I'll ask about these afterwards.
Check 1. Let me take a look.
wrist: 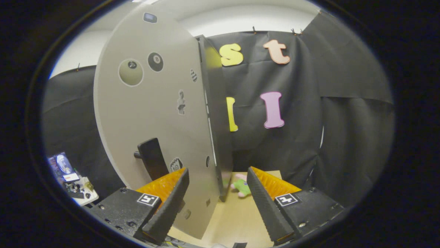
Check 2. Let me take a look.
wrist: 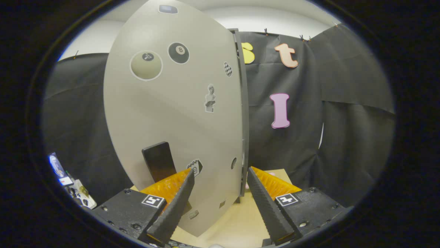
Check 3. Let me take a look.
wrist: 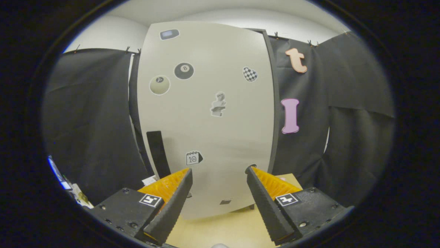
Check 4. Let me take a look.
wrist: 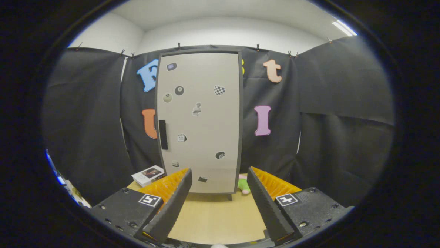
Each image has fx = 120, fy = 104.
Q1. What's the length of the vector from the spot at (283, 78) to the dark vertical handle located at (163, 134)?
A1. Around 125.4 cm.

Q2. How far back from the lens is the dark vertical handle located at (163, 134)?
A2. Around 52.7 cm.

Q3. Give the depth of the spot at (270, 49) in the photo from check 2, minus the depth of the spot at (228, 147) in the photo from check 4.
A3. 20.8 cm.

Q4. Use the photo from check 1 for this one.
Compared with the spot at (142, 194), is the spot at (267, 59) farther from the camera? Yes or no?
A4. Yes.

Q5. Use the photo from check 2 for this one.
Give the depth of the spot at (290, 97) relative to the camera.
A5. Around 82.0 cm.

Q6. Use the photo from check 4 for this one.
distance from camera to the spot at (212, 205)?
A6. Around 60.3 cm.

